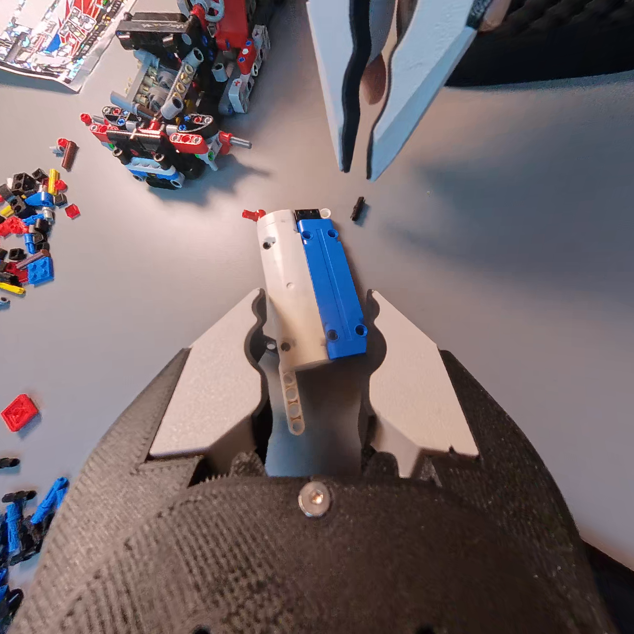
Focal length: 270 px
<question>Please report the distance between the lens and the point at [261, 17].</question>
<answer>21.5 centimetres</answer>
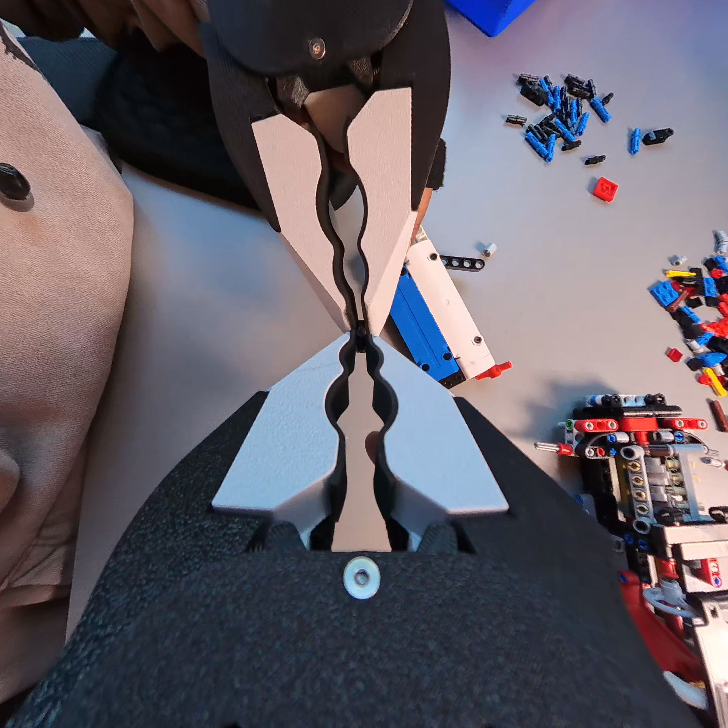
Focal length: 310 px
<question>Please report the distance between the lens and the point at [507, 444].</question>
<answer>7.9 centimetres</answer>
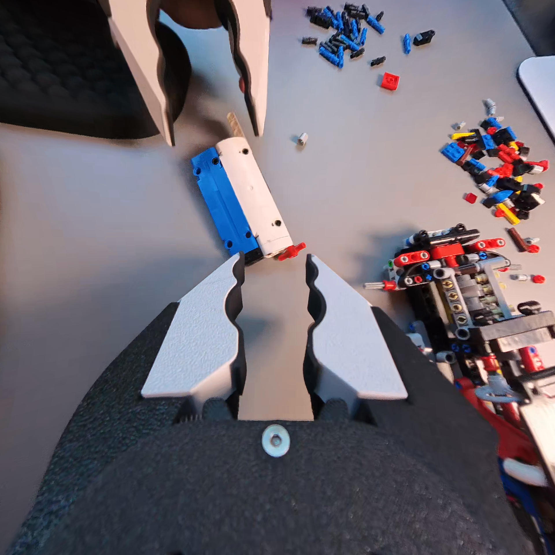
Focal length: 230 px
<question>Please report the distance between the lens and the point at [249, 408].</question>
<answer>16.0 centimetres</answer>
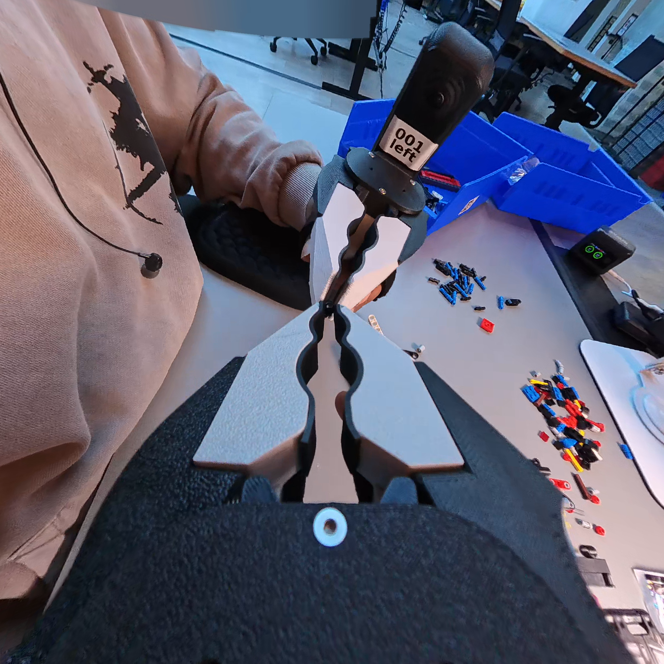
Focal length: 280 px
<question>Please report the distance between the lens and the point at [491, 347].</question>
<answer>36.8 centimetres</answer>
